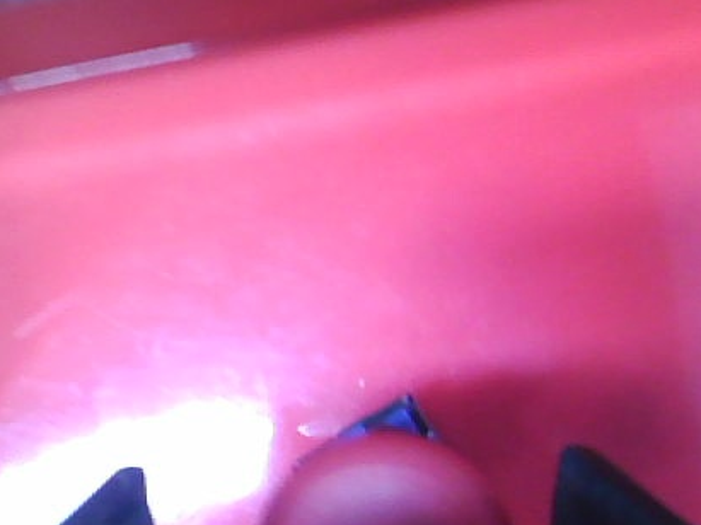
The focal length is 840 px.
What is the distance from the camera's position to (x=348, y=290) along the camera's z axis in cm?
19.6

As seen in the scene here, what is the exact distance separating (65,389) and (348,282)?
0.071 meters

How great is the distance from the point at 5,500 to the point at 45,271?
54 millimetres

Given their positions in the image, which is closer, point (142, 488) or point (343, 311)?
point (142, 488)

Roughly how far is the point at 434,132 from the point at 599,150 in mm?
39

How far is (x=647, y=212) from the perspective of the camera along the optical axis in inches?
7.70

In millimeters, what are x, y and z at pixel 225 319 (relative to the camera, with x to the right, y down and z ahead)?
(-29, 13, 197)

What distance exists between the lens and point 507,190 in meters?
0.198

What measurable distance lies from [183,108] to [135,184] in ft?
0.071

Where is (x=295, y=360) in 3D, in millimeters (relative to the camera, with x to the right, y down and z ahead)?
(-13, 23, 195)

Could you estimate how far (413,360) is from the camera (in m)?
0.193

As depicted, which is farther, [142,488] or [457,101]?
[457,101]

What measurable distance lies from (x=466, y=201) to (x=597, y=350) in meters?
0.045

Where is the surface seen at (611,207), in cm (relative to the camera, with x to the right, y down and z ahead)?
(6.0, -1.3, 19.6)

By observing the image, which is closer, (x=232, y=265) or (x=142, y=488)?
(x=142, y=488)

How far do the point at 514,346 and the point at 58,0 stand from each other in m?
0.120

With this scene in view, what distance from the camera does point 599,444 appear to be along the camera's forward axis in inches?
7.43

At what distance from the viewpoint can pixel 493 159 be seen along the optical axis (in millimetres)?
199

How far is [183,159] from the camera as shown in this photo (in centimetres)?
20.3

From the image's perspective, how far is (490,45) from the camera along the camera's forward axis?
0.202 metres

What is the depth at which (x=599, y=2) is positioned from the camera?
0.664 feet
